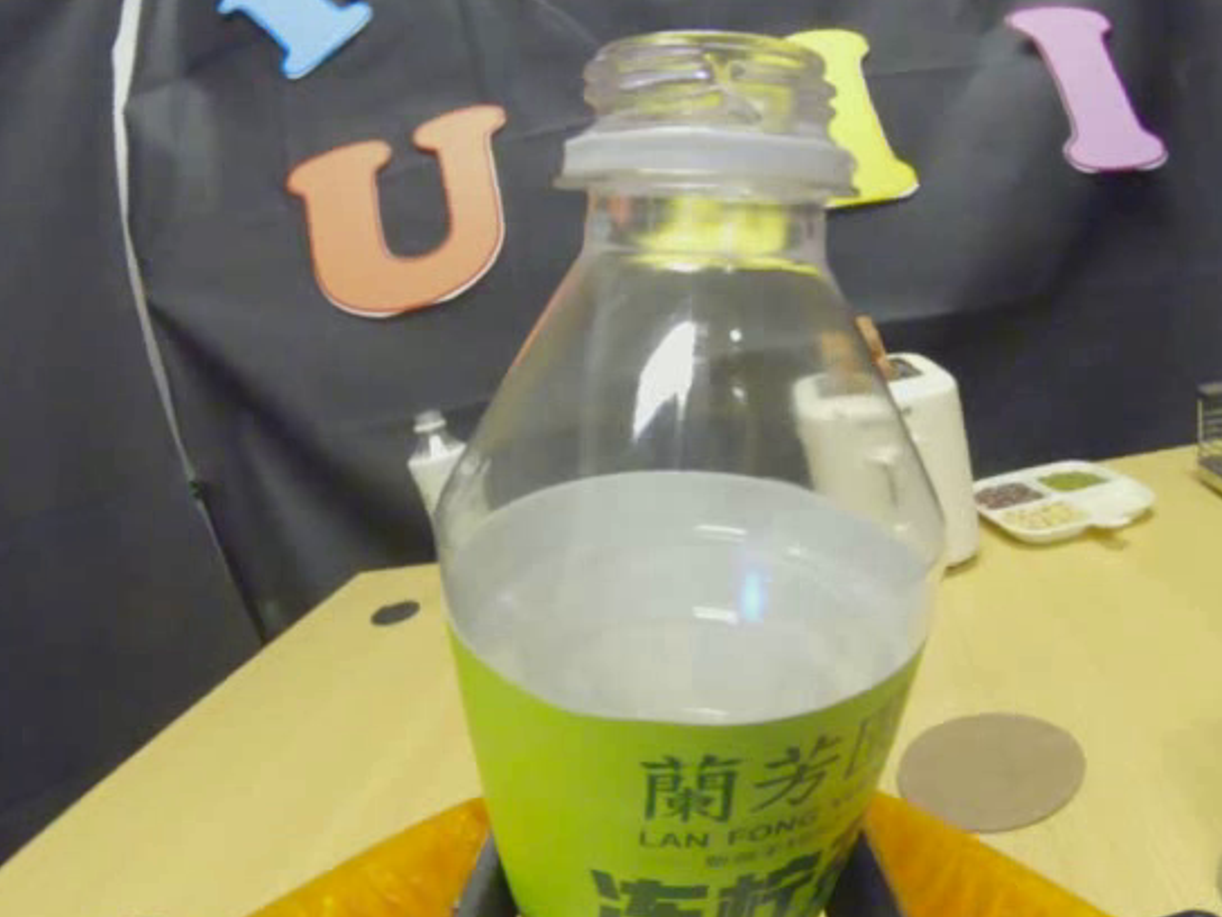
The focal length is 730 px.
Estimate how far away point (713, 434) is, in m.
0.076
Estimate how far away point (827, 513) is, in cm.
7.7
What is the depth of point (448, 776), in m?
0.396
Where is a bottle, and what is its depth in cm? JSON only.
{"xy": [690, 578], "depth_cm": 7.4}
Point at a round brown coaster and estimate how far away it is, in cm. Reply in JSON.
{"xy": [989, 769], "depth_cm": 31.3}
